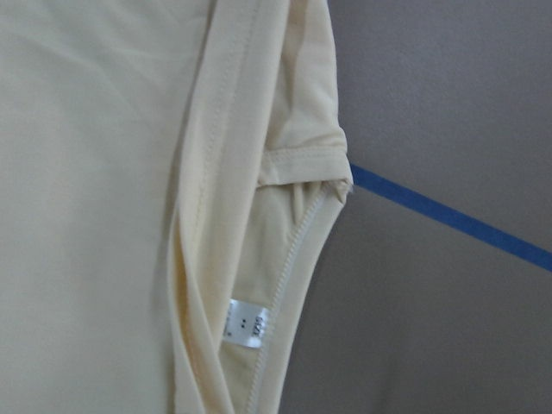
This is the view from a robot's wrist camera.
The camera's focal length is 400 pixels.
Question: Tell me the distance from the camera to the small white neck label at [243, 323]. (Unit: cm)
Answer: 20.2 cm

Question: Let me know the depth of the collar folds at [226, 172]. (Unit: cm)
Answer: 20.1 cm

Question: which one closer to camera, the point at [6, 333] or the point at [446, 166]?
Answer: the point at [6, 333]

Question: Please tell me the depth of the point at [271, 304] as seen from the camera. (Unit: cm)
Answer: 20.5 cm

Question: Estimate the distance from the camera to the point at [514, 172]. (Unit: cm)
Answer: 23.3 cm

